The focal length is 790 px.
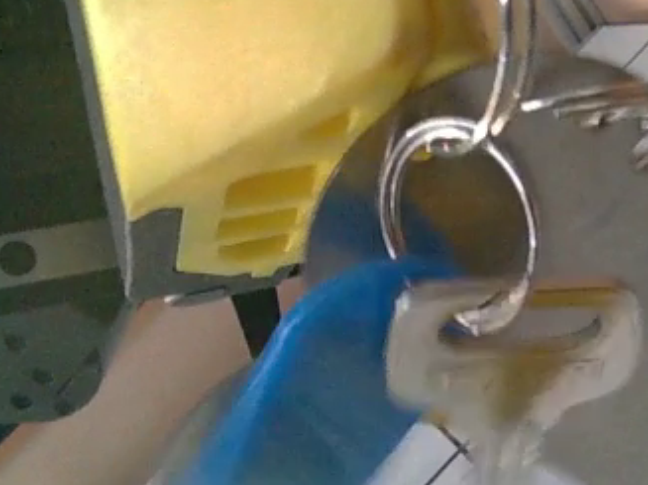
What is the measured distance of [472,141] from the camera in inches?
3.10

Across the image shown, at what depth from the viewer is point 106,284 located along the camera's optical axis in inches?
5.71

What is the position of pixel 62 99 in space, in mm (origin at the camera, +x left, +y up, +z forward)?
(42, 23, 134)

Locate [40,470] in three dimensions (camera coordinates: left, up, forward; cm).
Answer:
(26.9, -21.9, 77.7)

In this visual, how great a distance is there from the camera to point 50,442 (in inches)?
30.38

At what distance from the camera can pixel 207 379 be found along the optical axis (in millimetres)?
796

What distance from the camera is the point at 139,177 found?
80 millimetres

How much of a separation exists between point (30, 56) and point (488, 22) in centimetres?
8.8

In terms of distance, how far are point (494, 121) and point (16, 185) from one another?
0.090 metres

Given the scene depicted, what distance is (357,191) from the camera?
8.8 cm

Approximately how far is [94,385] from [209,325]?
21.52 inches

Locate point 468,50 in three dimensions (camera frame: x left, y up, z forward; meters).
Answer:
(-0.013, 0.017, 0.067)

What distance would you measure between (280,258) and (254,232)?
10mm

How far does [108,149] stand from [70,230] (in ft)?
0.199

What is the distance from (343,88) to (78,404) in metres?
0.198

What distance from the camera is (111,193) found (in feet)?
0.296

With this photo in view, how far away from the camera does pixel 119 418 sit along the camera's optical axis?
0.781m

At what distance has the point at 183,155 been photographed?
7.8 centimetres
